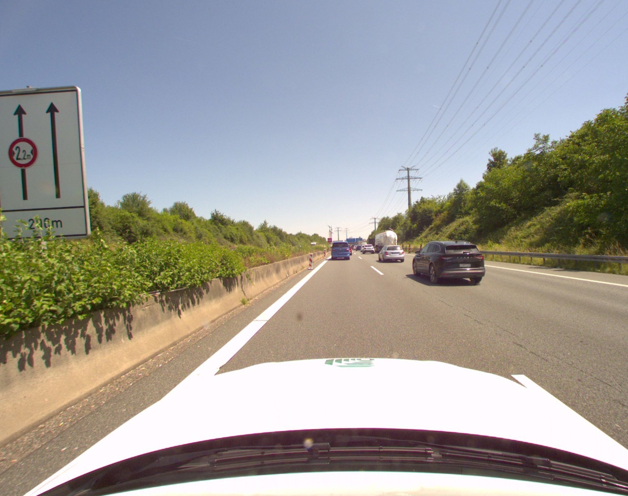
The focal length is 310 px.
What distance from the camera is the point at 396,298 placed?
26.8 feet

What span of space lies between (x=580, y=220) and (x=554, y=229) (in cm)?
625

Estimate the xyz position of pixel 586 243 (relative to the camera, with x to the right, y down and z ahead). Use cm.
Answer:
(1826, -26, 1860)

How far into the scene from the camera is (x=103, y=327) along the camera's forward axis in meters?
3.90

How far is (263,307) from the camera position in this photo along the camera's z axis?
7675 mm

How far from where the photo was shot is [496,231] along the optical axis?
3540 centimetres

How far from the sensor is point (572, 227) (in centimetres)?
2111

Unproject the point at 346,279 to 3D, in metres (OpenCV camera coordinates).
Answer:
(1.48, 1.36, 13.13)

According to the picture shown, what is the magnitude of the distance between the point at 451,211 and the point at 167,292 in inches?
2431

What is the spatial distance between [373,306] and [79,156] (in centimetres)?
603

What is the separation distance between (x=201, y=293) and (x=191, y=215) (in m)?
60.7

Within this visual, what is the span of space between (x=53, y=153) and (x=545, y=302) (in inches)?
389

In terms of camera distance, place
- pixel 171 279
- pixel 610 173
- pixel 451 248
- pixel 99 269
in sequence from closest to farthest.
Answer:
pixel 99 269, pixel 171 279, pixel 451 248, pixel 610 173

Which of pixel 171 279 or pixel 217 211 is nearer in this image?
pixel 171 279

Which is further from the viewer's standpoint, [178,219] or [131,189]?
[178,219]

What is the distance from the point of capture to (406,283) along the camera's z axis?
11.1 m

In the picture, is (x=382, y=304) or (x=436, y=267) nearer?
(x=382, y=304)

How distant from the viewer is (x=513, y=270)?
14831 mm

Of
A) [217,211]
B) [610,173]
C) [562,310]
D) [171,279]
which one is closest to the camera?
[171,279]

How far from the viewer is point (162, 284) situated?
510 cm

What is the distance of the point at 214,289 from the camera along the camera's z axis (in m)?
6.91

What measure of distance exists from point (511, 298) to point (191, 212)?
66264 mm

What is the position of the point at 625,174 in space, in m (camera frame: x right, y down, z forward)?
(16.09, -3.76, 14.06)
